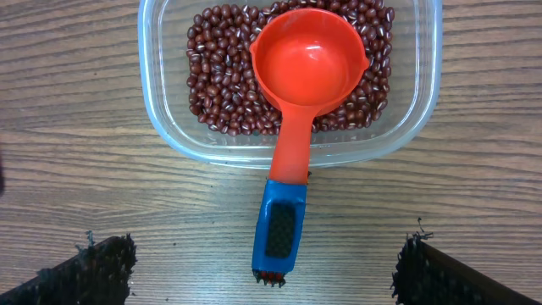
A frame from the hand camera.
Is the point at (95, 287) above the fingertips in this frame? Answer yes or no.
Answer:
no
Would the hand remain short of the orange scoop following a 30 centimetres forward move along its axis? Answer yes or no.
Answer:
no
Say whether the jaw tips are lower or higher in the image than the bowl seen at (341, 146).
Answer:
lower
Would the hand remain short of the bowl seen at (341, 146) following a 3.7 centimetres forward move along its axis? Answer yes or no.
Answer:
yes
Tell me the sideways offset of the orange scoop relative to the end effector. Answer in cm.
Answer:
right by 2.4 centimetres
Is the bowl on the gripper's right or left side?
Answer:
right
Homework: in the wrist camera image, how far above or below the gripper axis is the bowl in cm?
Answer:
up by 1.0 centimetres
